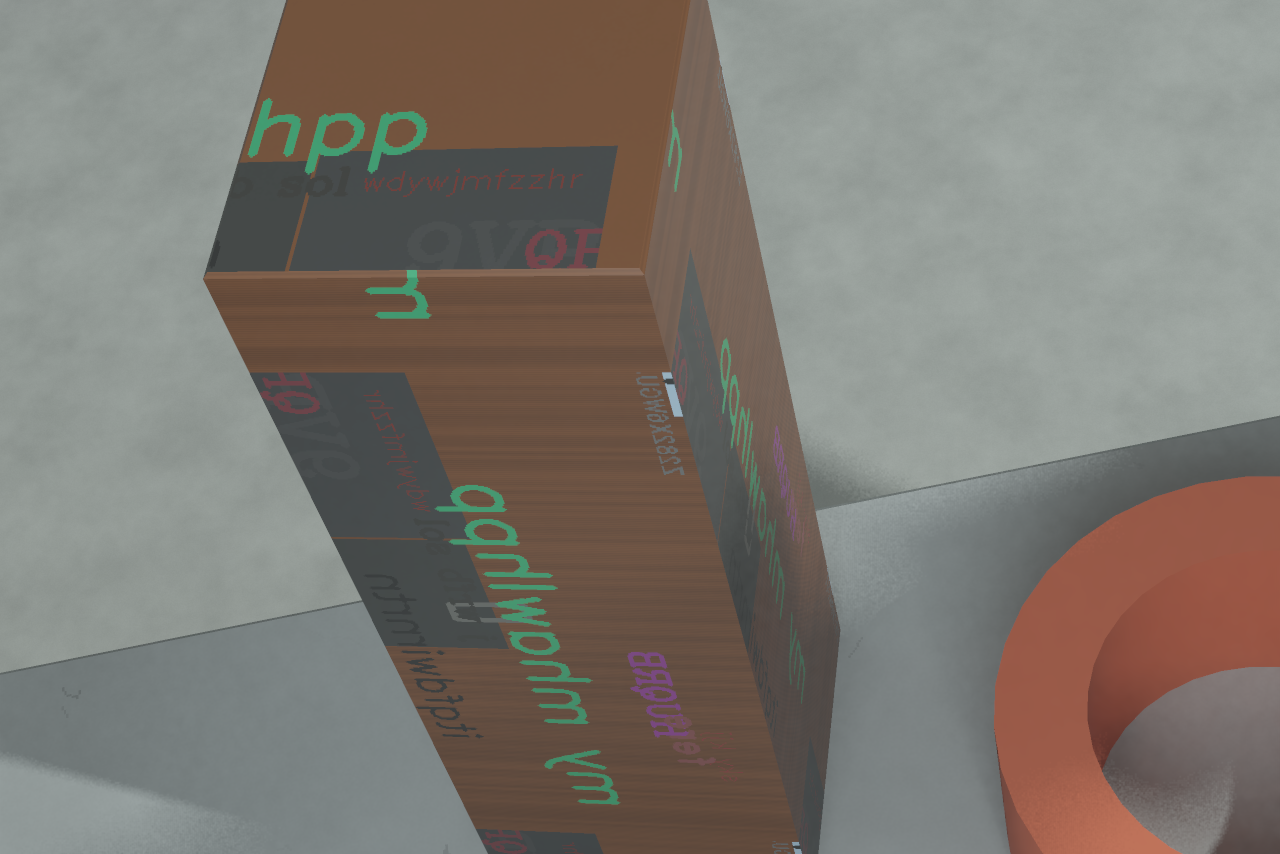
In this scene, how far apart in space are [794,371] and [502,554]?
1.184 m

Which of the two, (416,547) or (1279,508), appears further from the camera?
(1279,508)

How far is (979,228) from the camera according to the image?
166.2 cm

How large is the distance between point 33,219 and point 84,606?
1.171 ft

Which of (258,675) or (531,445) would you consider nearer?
(531,445)

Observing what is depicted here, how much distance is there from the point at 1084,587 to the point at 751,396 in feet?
0.333

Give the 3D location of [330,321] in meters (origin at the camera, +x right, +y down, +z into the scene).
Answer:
(-0.049, -0.017, 0.391)

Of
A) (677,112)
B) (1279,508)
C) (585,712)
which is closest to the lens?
(677,112)

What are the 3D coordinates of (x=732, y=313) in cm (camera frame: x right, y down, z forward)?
(1.7, -2.0, 44.3)

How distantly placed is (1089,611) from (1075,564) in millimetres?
12

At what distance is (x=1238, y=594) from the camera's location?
532 mm

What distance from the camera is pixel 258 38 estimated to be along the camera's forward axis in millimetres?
1897

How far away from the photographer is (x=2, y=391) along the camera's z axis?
1.729m

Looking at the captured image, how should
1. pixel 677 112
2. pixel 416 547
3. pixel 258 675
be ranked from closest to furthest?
pixel 677 112 < pixel 416 547 < pixel 258 675

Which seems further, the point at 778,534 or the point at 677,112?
the point at 778,534

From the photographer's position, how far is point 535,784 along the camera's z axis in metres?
0.515

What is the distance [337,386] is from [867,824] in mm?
200

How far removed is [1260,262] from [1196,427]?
0.138 metres

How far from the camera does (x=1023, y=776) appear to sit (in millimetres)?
498

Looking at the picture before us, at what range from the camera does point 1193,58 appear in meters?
1.718

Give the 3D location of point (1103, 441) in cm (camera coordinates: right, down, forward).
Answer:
(28.9, 0.9, 154.3)

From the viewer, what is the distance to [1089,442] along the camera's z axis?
60.81 inches

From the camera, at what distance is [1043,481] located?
59.6 centimetres
